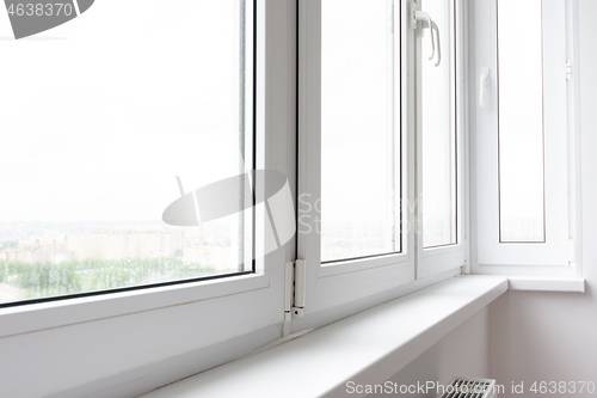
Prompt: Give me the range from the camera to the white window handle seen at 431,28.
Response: 68.4 in

